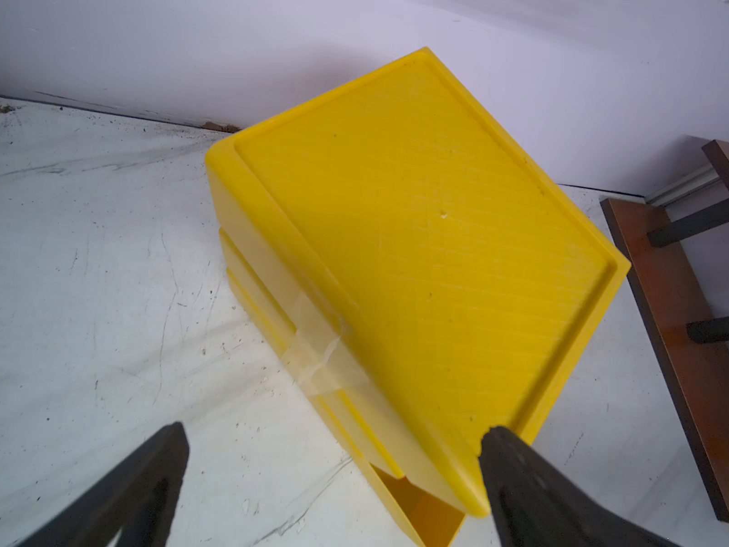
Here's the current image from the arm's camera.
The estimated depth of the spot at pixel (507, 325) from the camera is 6.9 in.
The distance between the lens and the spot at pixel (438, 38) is 13.3 in.
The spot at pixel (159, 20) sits 11.5 in from the camera.
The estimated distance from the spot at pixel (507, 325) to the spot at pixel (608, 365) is 17.3 in.
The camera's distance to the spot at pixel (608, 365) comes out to 19.5 in.
